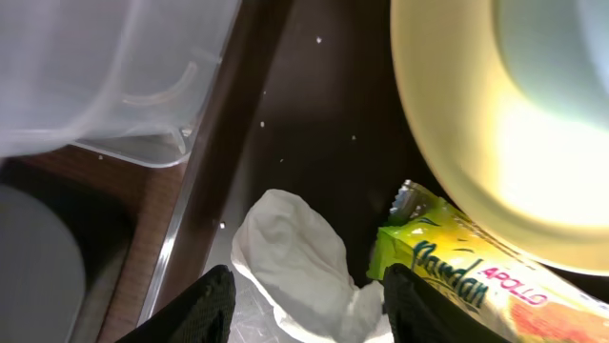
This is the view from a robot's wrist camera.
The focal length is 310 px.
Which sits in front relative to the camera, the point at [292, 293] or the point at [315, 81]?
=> The point at [292, 293].
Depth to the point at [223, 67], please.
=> 112 mm.
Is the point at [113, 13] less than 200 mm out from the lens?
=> Yes.
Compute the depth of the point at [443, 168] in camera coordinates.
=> 115 mm.
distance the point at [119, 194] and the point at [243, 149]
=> 53 mm.
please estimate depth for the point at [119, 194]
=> 124 mm.
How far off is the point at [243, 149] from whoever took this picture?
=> 125 mm.
